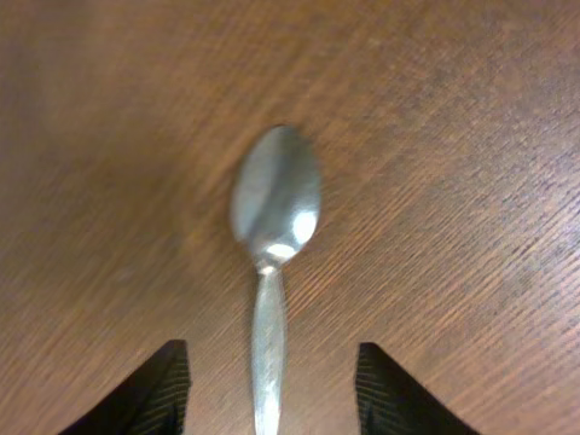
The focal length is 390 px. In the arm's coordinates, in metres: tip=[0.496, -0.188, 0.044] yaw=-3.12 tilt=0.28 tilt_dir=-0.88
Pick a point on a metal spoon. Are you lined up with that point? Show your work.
Metal spoon: at (274, 209)
Going straight down, the gripper lands at: (290, 284)
Gap right in the image ≈ -0.005 m
Gap up in the image ≈ 0.028 m
Image right, in the arm's axes = (cos(yaw), sin(yaw)) = (cos(-3.12), sin(-3.12)) = (-1.000, -0.022)
Image up, in the arm's axes = (-sin(yaw), cos(yaw)) = (0.022, -1.000)
Move = gap right · image right + gap up · image up = -0.005 · (-1.000, -0.022) + 0.028 · (0.022, -1.000) = (0.006, -0.028) m
Goal = tip + move = (0.496, -0.188) + (0.006, -0.028) = (0.502, -0.216) m
Length of the move = √(0.006² + (-0.028)²) = 0.029 m
Lined up (within 0.02 m)? 0.029 ≥ 0.02, so no
